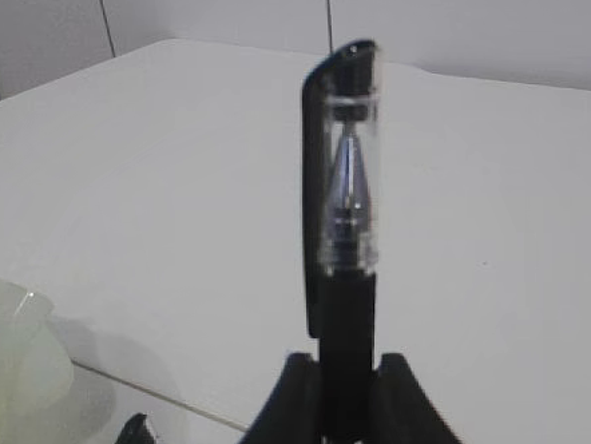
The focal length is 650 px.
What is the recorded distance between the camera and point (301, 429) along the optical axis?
0.292 feet

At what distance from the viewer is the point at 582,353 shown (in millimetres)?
354

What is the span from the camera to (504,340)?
1.217ft

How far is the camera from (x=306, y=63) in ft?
2.890

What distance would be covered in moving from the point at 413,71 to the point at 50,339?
1.995ft

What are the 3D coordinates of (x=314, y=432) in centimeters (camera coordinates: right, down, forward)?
(0.3, 2.9, 8.9)

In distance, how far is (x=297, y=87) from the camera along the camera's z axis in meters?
0.798

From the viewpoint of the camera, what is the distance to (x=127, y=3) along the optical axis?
3.586 ft

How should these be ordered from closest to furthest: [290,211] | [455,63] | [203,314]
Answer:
[203,314]
[290,211]
[455,63]

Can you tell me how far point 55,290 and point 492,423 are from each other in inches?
11.99

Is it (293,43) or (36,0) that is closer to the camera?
(293,43)

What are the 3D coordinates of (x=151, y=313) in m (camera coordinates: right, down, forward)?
(-0.092, 0.059, 0.431)

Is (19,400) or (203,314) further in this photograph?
(203,314)

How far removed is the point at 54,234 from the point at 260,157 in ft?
0.643

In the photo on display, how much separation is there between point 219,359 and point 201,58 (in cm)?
64.5

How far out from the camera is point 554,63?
2.408ft

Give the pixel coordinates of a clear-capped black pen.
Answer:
(344, 207)

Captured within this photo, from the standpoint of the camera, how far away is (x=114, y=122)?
747mm
